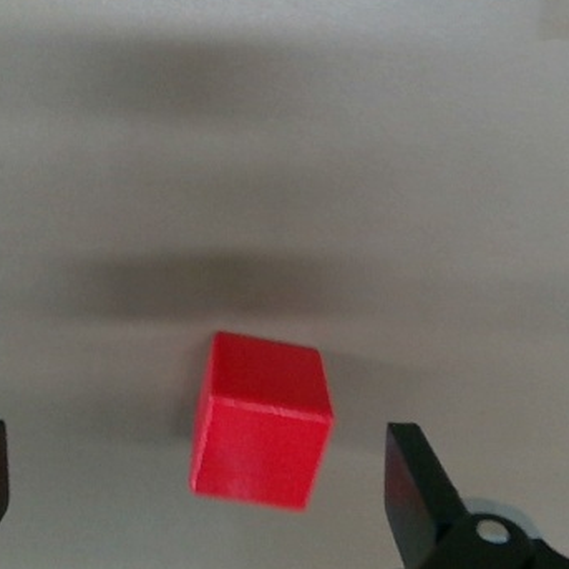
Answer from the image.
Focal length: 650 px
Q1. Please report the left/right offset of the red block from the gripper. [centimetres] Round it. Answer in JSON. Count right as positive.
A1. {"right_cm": 2}

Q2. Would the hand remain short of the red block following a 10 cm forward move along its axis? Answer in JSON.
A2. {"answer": false}

